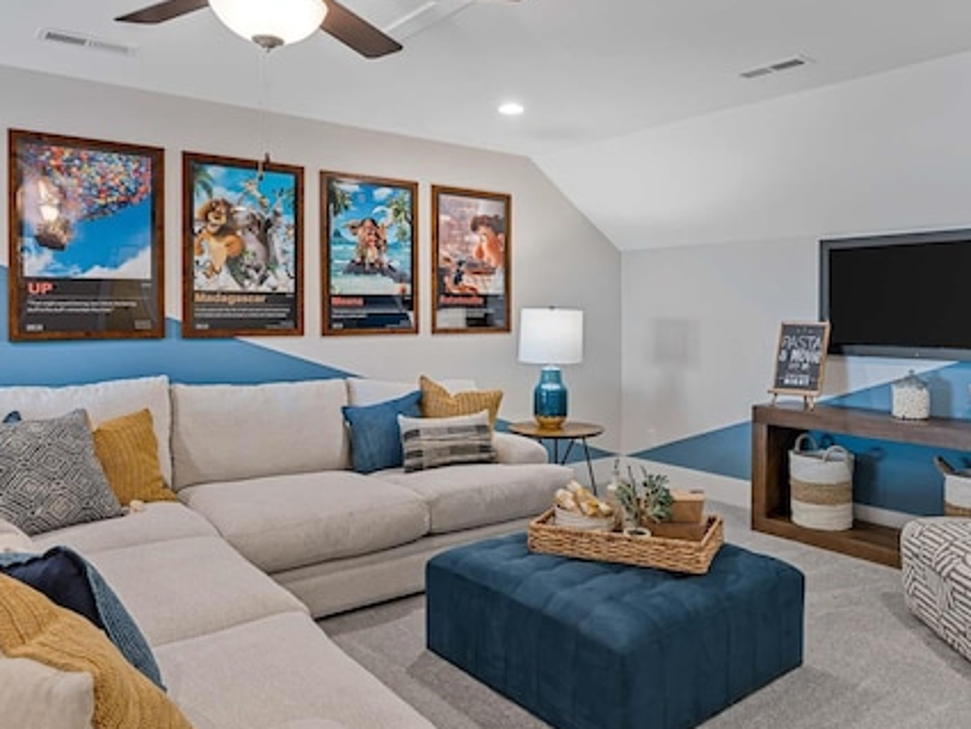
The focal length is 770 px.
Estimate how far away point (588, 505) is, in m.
2.78
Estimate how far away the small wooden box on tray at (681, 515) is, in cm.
277.0
